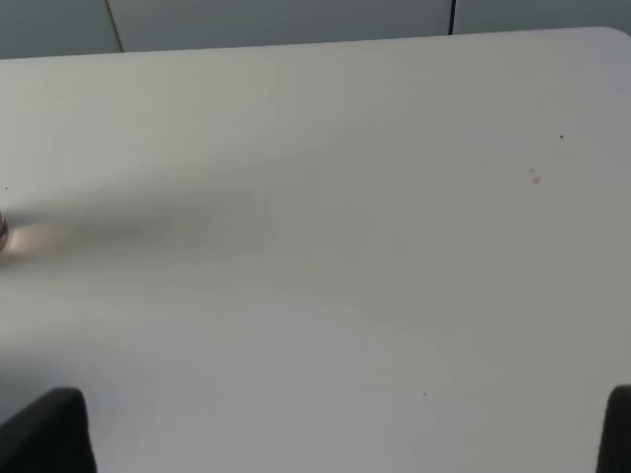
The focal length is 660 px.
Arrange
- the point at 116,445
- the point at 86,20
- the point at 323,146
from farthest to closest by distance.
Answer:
the point at 86,20, the point at 323,146, the point at 116,445

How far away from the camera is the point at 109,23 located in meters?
0.767

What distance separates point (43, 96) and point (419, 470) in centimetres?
46.6

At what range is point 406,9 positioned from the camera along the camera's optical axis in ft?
2.438

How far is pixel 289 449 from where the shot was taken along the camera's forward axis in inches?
15.13

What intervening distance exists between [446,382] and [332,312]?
87 mm

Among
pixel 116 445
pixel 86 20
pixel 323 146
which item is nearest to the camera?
pixel 116 445

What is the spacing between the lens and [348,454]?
0.381m

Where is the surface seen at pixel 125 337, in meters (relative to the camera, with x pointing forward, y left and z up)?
(0.438, 0.125, -0.067)

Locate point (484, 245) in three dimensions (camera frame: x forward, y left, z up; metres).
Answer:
(0.478, -0.123, -0.007)

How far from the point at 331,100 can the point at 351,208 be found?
131mm

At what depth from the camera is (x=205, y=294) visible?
0.458 metres

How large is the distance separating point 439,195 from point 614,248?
0.129m

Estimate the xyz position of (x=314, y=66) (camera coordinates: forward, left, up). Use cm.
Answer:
(62.2, 0.1, 16.0)

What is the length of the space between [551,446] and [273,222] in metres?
0.243

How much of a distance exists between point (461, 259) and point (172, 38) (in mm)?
477

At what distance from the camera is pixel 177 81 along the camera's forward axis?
61.7 centimetres

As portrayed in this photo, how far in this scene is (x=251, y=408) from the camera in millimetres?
402

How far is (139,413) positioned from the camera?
0.403 metres

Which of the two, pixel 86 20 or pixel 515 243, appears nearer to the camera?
pixel 515 243

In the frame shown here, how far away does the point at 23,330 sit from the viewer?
0.446 m

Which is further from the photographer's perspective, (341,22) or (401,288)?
(341,22)
